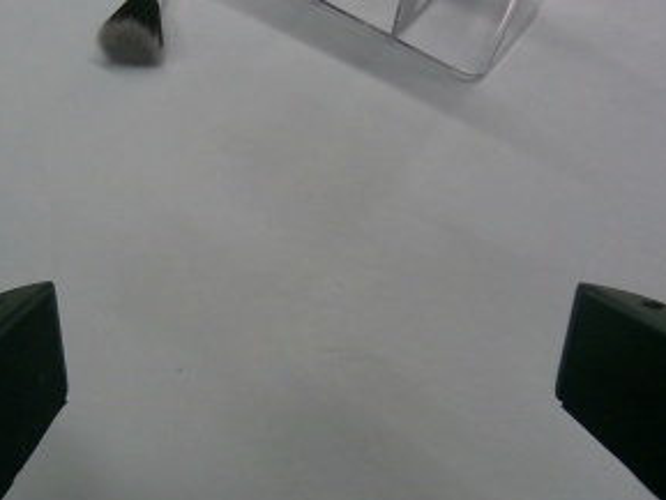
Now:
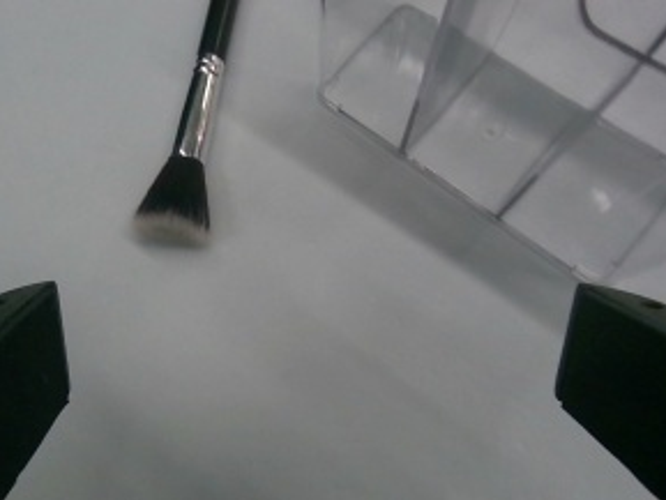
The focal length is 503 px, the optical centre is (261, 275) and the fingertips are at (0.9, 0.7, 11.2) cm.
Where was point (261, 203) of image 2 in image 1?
[206, 34]
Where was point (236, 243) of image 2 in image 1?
[185, 64]
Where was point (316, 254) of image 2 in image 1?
[250, 67]
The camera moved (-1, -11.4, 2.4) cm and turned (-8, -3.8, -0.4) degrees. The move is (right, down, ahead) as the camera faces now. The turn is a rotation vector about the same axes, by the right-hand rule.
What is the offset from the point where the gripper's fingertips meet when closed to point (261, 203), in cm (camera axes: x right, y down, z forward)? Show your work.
Same point in image 1: (206, 34)
Lens distortion: small
With the camera's turn undone = (206, 34) rotated by (8, 3.8, 0.4) degrees = (239, -58)
Disparity in y = -58 - 203 = -261 px
Pixels from centre = -58 - 275 = -333 px
Depth = (focal length * move down - pixels from centre * move ahead) / disparity = (503 * (-11.4) - (-333) * 2.4) / (-261) = (-5734.2 - (-799.2)) / (-261) = -4935 / (-261) = 18.9 cm
Right of the camera = (x - centre x) * depth / focal length = (261 - 261) * 18.9 / 503 = 0.0 cm
Down from the camera = (y - centre y) * depth / focal length = (203 - 275) * 18.9 / 503 = -2.7 cm
Offset = (right, down, depth) - fingertips = (0.0, -2.7, 18.9) - (0.9, 0.7, 11.2) = (-0.9, -3.4, 7.7) cm
Is that point where the fingertips would close? no
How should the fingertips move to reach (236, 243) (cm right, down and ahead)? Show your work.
Same point in image 1: (185, 64)
Lens distortion: small
With the camera's turn undone = (185, 64) rotated by (8, 3.8, 0.4) degrees = (216, -23)
Disparity in y = -23 - 243 = -266 px
Pixels from centre = -23 - 275 = -298 px
Depth = (focal length * move down - pixels from centre * move ahead) / disparity = (503 * (-11.4) - (-298) * 2.4) / (-266) = (-5734.2 - (-715.2)) / (-266) = -5019 / (-266) = 18.9 cm
Right of the camera = (x - centre x) * depth / focal length = (236 - 261) * 18.9 / 503 = -0.9 cm
Down from the camera = (y - centre y) * depth / focal length = (243 - 275) * 18.9 / 503 = -1.2 cm
Offset = (right, down, depth) - fingertips = (-0.9, -1.2, 18.9) - (0.9, 0.7, 11.2) = (-1.8, -1.9, 7.7) cm
Is that point where the fingertips would close? no
